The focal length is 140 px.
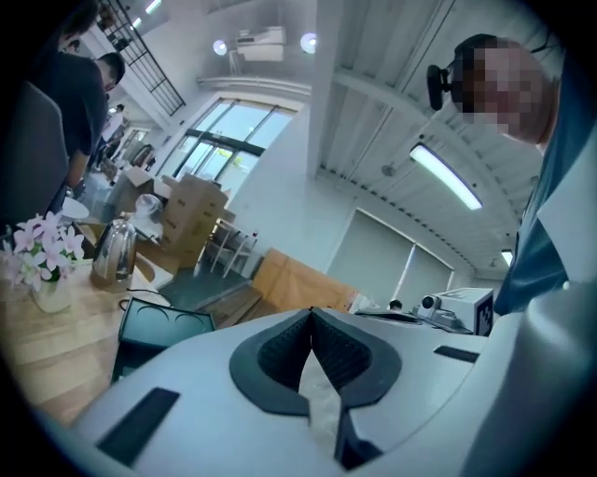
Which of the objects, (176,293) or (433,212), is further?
(433,212)

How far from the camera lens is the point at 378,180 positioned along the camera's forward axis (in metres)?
2.245

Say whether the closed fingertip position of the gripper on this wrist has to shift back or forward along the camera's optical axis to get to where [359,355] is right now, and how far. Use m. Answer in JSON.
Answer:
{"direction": "back", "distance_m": 0.047}

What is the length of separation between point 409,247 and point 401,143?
2373mm

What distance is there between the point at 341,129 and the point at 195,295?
8.748 feet

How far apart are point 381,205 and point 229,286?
10.245ft

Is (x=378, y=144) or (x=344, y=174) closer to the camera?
(x=378, y=144)

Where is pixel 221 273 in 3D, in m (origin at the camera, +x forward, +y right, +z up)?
(1.939, -1.229, -0.524)

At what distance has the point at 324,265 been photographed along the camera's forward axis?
2644mm

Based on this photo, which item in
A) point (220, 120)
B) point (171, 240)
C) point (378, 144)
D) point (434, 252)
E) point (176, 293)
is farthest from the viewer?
point (220, 120)

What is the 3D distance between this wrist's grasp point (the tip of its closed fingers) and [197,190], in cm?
179.6

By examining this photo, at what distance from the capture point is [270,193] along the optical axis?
2667 mm

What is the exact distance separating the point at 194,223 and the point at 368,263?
302.9 centimetres

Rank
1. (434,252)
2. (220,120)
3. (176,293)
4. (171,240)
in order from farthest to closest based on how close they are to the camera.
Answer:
(220,120)
(434,252)
(171,240)
(176,293)

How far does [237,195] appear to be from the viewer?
260.9 centimetres

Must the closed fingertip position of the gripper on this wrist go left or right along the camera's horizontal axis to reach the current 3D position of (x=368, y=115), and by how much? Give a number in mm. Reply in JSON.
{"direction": "right", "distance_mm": 771}

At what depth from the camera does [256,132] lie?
3.170m

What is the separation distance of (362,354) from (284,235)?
101.84 inches

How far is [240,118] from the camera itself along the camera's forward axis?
3234 mm

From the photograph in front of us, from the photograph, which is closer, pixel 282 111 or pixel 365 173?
pixel 365 173

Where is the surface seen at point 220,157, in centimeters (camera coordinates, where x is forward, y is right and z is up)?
(308.6, -214.0, 212.3)

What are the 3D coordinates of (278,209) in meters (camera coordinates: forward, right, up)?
(2.651, -0.465, 0.575)

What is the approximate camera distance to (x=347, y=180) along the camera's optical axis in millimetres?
2715

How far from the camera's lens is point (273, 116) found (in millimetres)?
3253

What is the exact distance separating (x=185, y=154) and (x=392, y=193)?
547.4 centimetres

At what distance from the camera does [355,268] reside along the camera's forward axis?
2.745 m

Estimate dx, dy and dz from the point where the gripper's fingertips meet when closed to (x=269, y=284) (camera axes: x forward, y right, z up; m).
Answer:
(2.281, -0.600, -0.755)
